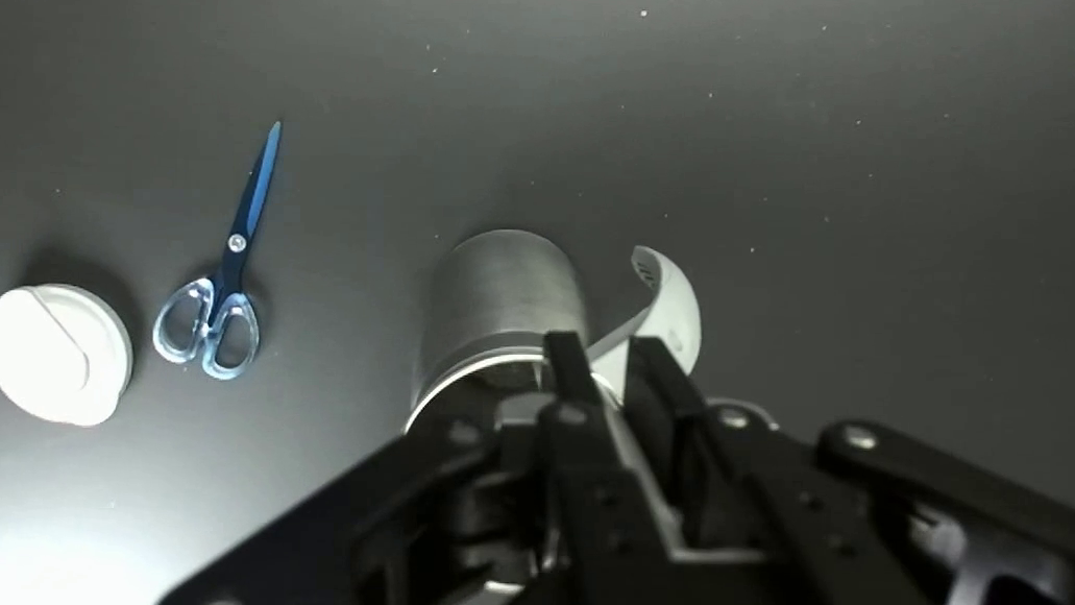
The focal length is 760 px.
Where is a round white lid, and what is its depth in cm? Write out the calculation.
Location: (56, 337)
Edges: (42, 417), (74, 286)
Span in the image = √((74 − 42)² + (417 − 286)²) = 135 px
Real span ≈ 8.9 cm
Distance = focal length × real span ÷ span in the image = 760 × 8.9 ÷ 135 = 50.1 cm
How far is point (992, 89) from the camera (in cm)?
43.8
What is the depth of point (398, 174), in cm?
45.6
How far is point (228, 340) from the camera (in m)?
0.481
